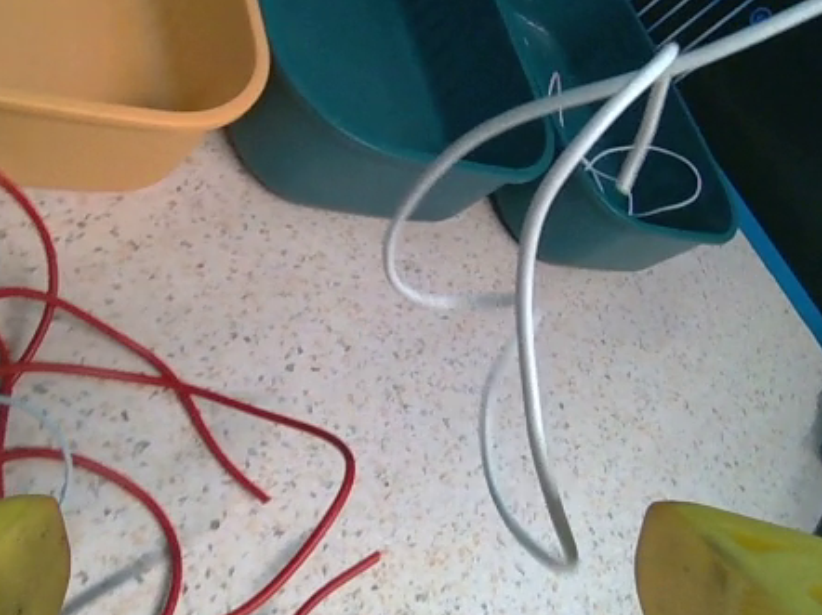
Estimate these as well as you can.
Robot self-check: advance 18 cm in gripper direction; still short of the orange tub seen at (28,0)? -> yes
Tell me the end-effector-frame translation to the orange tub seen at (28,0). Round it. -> The gripper should go 0.14 m to the left, 0.04 m up and 0.25 m forward.
